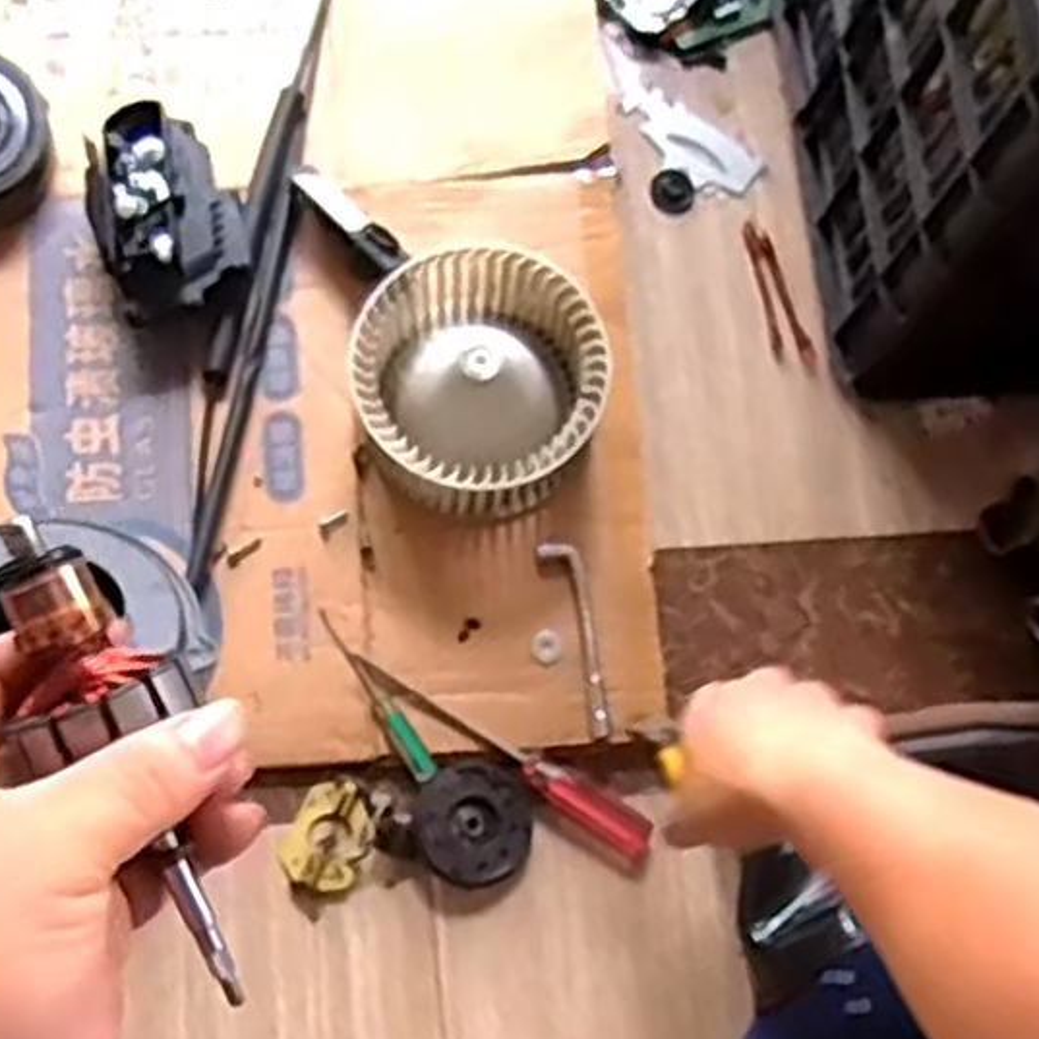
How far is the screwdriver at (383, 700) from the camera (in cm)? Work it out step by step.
Edges: (320, 609), (431, 780)
True span across the line of sight ≈ 11.9 cm
Span in pixels = √((431 − 320)² + (780 − 609)²) = 204 px
Focal length ≈ 1320 px
Depth = focal length × true span ÷ span in pixels = 1320 × 11.9 ÷ 204 = 77.0 cm
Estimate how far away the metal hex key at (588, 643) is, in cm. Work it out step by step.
Edges: (552, 541), (615, 739)
True span across the line of sight ≈ 12.1 cm
Span in pixels = √((615 − 552)² + (739 − 541)²) = 208 px
Depth = focal length × true span ÷ span in pixels = 1320 × 12.1 ÷ 208 = 76.8 cm
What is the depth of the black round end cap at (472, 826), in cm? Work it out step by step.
Edges: (472, 762), (472, 892)
True span across the line of sight ≈ 7.4 cm
Span in pixels = 892 − 762 = 130 px
Depth = focal length × true span ÷ span in pixels = 1320 × 7.4 ÷ 130 = 75.1 cm
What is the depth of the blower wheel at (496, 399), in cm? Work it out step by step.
Edges: (480, 245), (480, 520)
True span across the line of sight ≈ 15.8 cm
Span in pixels = 520 − 245 = 275 px
Depth = focal length × true span ÷ span in pixels = 1320 × 15.8 ÷ 275 = 75.8 cm
